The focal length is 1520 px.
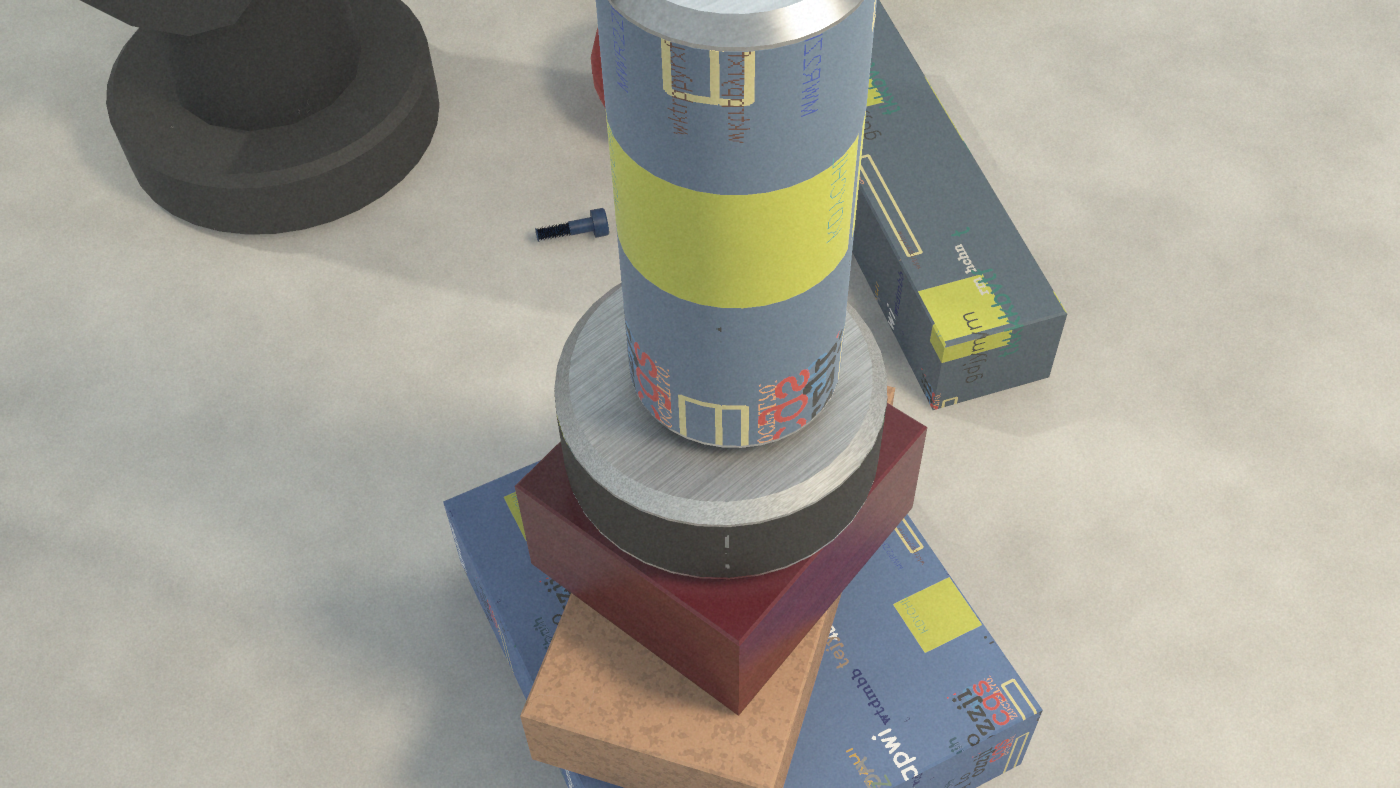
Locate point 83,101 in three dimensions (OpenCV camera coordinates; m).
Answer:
(-0.272, -0.129, 0.669)

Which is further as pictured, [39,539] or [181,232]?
[181,232]

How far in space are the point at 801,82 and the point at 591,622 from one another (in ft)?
0.67

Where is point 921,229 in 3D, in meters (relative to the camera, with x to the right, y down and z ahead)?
(0.082, -0.061, 0.565)

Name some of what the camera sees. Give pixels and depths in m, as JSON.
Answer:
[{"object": "bolt", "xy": [578, 226], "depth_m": 0.611}]

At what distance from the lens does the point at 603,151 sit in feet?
2.12

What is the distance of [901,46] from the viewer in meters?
0.62

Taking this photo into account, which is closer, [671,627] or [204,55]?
[671,627]

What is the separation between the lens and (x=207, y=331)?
59.3 centimetres

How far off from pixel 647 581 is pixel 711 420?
56 mm

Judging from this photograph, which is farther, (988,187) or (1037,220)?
(1037,220)

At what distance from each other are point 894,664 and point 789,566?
0.277 ft

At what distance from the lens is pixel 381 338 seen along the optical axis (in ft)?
1.94

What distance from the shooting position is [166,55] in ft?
1.94

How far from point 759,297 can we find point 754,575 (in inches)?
3.66

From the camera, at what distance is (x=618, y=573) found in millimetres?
401

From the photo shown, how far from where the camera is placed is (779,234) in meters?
0.31

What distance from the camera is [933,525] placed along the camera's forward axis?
1.761ft
